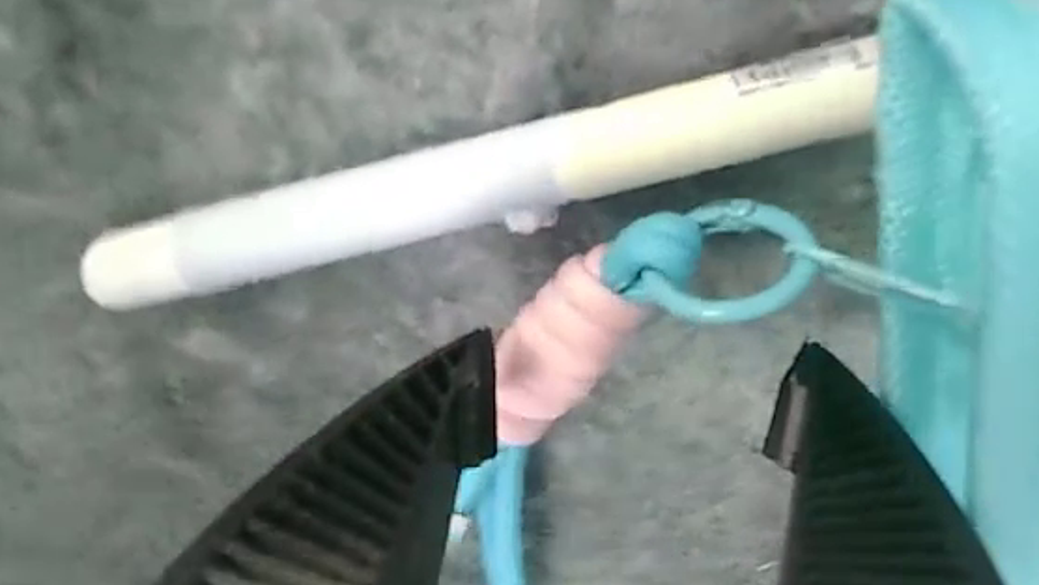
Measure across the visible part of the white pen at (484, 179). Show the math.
Actual span ≈ 1.2 cm
Edge pixels: (473, 137), (495, 222)
Apparent span = √((495 - 473)² + (222 - 137)²) = 88 px
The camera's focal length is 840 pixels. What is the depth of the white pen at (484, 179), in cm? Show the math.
Distance from the camera = focal length · actual span / apparent span = 840 · 1.2 / 88 = 11.5 cm
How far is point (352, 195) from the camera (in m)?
0.12
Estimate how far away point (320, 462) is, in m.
0.10
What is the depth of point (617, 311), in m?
0.12
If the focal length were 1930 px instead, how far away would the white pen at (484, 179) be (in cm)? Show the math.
Distance from the camera = focal length · actual span / apparent span = 1930 · 1.2 / 88 = 26.3 cm
